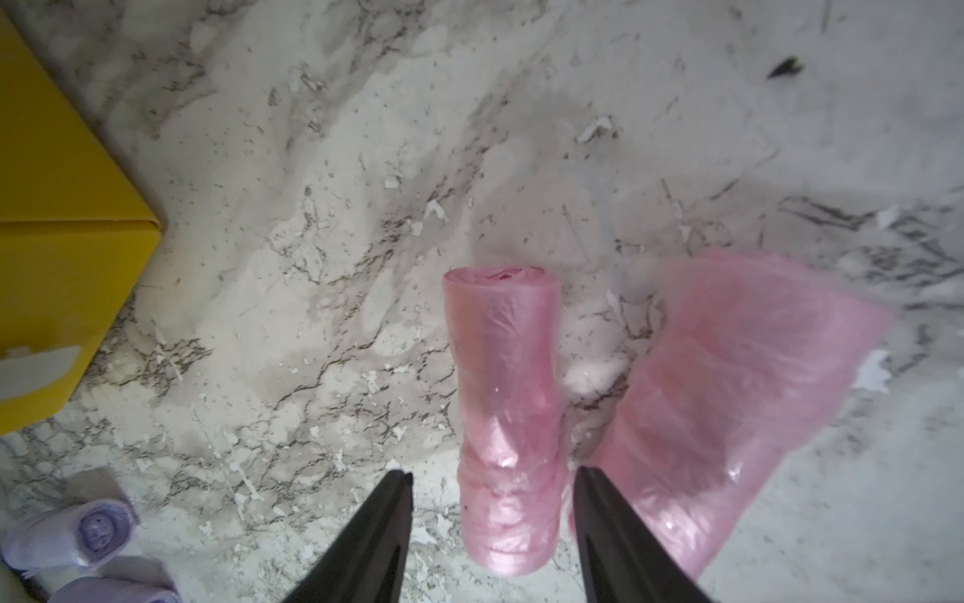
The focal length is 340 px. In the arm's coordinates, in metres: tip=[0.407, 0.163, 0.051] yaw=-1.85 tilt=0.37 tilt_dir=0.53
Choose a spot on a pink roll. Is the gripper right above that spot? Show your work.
Pink roll: at (505, 408)
Where the gripper would land: (499, 455)
Error right in the image ≈ 0.002 m
Error up in the image ≈ 0.016 m
Image right, in the arm's axes = (cos(yaw), sin(yaw)) = (cos(-1.85), sin(-1.85)) = (-0.276, -0.961)
Image up, in the arm's axes = (-sin(yaw), cos(yaw)) = (0.961, -0.276)
Move = error right × image right + error up × image up = 0.002 × (-0.276, -0.961) + 0.016 × (0.961, -0.276) = (0.015, -0.006) m
New position = tip + move = (0.407, 0.163) + (0.015, -0.006) = (0.422, 0.157) m
Length of the move = √(0.015² + (-0.006)²) = 0.016 m
Lined up (within 0.02 m)? 0.016 < 0.02, so yes
